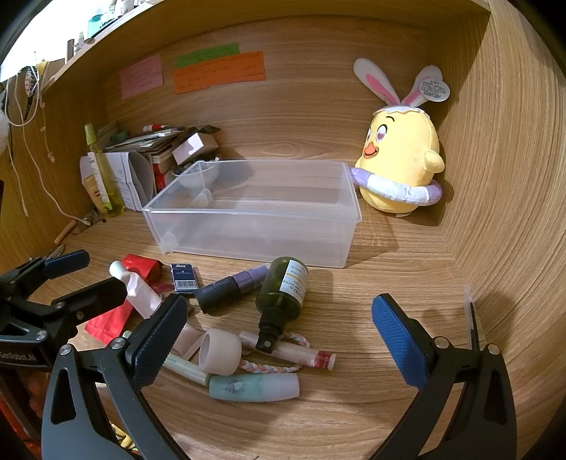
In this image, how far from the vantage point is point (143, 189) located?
370 mm

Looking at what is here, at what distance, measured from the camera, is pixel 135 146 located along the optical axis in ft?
1.083

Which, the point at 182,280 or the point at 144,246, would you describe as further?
the point at 144,246

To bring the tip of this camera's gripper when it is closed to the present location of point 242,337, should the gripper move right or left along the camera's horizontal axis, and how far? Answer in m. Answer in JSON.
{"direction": "left", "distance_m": 0.033}

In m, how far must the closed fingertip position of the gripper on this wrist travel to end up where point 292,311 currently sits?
0.058

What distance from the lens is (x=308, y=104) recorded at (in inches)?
14.32

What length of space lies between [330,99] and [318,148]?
0.106m

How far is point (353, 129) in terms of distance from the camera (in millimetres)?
376

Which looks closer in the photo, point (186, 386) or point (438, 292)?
point (186, 386)

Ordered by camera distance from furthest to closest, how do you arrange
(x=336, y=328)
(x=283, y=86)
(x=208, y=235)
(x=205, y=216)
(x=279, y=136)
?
(x=279, y=136) > (x=283, y=86) > (x=208, y=235) > (x=205, y=216) > (x=336, y=328)

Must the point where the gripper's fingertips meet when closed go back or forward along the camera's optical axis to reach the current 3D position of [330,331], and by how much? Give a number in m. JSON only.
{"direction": "forward", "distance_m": 0.060}

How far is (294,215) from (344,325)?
11.9 centimetres

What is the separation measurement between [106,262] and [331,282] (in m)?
0.344

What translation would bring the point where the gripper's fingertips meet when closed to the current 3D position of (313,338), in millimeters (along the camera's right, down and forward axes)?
(30, 60, 56)

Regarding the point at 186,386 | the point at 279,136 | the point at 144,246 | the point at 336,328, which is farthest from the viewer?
the point at 279,136

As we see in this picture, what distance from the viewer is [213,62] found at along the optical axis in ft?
1.066

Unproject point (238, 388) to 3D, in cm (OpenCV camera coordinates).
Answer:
(-3.2, 11.9, 13.7)

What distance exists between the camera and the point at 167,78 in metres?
0.350

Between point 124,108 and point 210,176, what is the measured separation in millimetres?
368

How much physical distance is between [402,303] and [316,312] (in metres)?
0.098

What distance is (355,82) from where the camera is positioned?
316 mm

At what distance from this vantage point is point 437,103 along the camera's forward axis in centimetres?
25.4

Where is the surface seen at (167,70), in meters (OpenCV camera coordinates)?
(-0.252, -0.370, 0.337)

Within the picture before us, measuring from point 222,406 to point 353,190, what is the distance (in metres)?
0.263

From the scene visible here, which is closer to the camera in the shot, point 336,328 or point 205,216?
point 336,328

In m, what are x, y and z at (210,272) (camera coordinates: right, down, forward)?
(-0.086, 0.047, 0.260)

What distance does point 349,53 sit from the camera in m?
0.282
